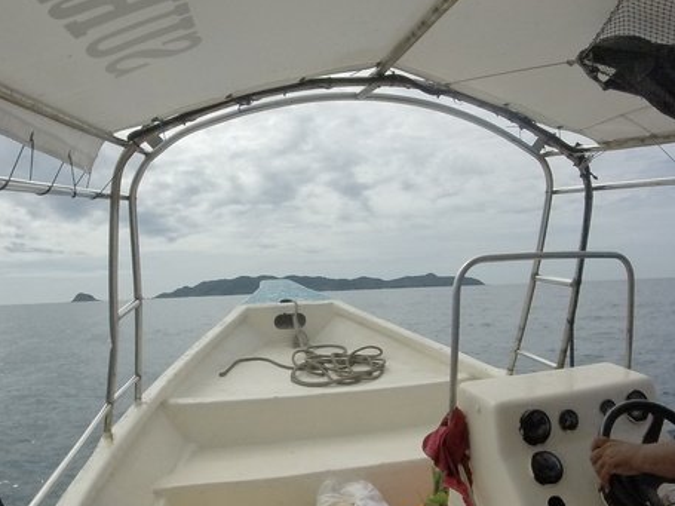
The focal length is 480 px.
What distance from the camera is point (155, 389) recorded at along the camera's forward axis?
3184 millimetres

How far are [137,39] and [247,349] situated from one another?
3.87 m

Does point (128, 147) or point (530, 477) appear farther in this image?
point (128, 147)

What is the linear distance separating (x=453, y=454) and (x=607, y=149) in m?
2.60

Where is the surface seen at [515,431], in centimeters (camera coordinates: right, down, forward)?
(57, 59, 157)

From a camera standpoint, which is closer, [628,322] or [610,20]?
[610,20]

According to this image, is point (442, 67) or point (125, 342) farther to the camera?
point (125, 342)

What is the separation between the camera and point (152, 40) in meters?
1.58

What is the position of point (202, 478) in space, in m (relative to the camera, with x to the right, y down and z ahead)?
(-0.77, 1.28, 2.54)

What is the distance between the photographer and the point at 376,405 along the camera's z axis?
10.8ft

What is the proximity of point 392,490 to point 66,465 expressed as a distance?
69.1 inches

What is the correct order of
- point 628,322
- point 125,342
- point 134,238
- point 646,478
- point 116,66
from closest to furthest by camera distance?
point 646,478 < point 116,66 < point 628,322 < point 134,238 < point 125,342

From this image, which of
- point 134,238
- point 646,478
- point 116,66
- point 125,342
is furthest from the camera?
point 125,342

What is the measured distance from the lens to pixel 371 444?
3009 mm

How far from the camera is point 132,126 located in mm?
2402

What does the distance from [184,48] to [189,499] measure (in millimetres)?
2188

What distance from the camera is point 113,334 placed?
251 cm

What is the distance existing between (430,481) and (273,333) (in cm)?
303

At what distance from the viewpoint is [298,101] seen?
2.74 meters

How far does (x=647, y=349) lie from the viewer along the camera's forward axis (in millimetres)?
12358

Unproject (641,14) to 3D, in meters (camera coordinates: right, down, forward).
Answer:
(1.03, -0.80, 1.82)

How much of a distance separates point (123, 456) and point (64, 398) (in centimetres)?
735

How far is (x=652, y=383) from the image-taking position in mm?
1760
